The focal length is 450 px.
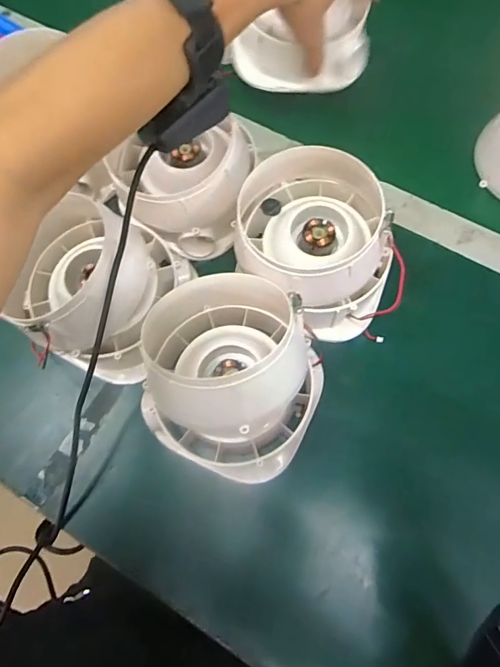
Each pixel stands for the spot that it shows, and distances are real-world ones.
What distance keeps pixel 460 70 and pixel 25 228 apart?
2.794 ft

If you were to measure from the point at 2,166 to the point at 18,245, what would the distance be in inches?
1.44

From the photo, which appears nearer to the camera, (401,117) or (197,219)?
(197,219)

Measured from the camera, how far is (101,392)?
0.412m

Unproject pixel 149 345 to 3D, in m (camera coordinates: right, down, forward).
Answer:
(-0.082, 0.010, 0.370)

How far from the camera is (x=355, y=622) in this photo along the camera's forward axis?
0.532m

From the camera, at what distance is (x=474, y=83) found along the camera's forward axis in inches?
31.18

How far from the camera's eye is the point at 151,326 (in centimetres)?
36.8

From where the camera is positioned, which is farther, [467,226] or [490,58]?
[490,58]

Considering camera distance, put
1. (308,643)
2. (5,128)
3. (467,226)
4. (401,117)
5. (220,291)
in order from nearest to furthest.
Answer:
(5,128) → (220,291) → (467,226) → (308,643) → (401,117)

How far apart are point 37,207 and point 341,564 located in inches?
20.96

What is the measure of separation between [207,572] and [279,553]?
95 mm

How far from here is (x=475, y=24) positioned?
29.59 inches

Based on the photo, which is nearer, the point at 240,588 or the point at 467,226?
the point at 467,226

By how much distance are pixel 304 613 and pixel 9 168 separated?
0.568 m

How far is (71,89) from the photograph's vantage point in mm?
232

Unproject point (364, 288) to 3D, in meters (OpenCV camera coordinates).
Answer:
(0.097, -0.038, 0.383)

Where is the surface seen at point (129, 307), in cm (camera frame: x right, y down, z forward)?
(-9.8, -2.1, 36.5)

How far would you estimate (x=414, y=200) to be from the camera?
462mm

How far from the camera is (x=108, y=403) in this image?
409mm

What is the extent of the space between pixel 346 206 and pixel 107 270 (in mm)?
211

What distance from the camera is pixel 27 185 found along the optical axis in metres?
0.222

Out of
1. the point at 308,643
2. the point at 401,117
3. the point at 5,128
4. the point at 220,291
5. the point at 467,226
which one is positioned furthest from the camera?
the point at 401,117
